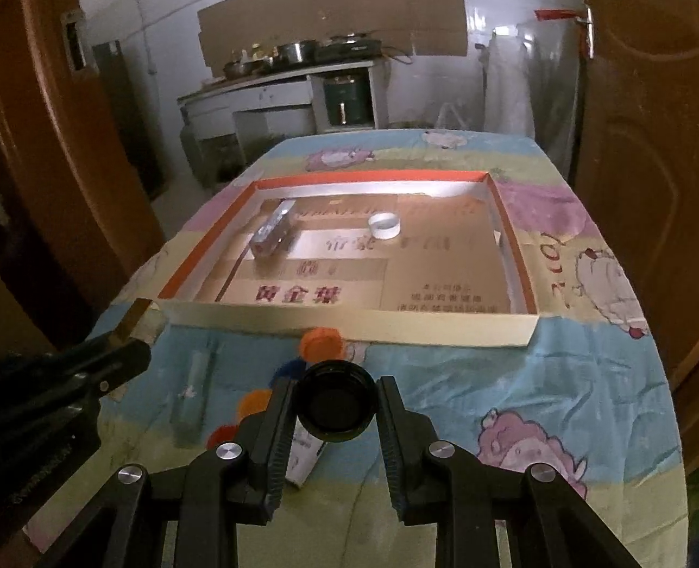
### Tell me how much more distant pixel (x=196, y=172) is than pixel (x=460, y=328).
1994 mm

### Under 100 mm from the camera, pixel (x=208, y=244)? (yes/no)
No

### Which would the camera see as farther away: pixel (x=106, y=290) or pixel (x=366, y=562)?
Pixel (x=106, y=290)

### Pixel (x=196, y=172) is how far from pixel (x=208, y=244)?
2254 mm

### From where this photo was taken, how far away is pixel (x=424, y=165)?
465 mm

### Compute the depth of pixel (x=234, y=102) in camera coordinates.
1642 mm

### What's the length of the vector from pixel (x=424, y=165) to pixel (x=234, y=102)?
1650 mm

